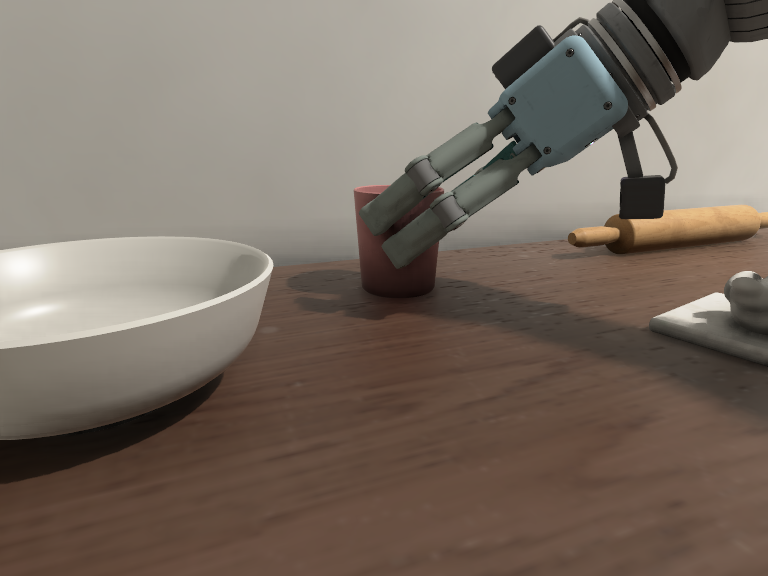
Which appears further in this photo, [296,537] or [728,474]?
[728,474]

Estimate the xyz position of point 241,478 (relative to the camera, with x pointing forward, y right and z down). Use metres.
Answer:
(0.166, -0.048, 0.065)

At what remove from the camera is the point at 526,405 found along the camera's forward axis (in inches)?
8.32

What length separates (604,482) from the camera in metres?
0.164

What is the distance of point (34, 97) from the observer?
1.161 feet

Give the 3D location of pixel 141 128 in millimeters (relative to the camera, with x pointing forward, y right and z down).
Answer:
(384, -191, -126)

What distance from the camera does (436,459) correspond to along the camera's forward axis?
6.92 inches

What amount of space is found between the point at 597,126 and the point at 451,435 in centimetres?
18.1

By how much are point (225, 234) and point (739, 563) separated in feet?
1.310

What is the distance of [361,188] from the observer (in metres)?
0.369

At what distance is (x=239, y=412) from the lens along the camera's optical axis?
20.6 centimetres

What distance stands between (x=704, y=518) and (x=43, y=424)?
20.7 cm

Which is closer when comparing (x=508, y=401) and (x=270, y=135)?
(x=508, y=401)

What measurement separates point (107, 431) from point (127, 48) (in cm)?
30.6

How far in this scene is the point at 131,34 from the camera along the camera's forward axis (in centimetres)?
36.6

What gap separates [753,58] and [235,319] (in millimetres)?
737

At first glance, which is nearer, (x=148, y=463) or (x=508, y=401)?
(x=148, y=463)

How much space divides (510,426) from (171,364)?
130mm

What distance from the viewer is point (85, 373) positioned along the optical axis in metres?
0.149

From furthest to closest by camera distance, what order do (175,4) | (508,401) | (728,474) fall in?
1. (175,4)
2. (508,401)
3. (728,474)

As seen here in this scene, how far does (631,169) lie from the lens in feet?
0.944

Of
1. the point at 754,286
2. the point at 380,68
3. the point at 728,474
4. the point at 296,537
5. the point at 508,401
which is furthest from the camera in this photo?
the point at 380,68

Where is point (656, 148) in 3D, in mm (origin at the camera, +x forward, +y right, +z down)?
(593, 331, -169)
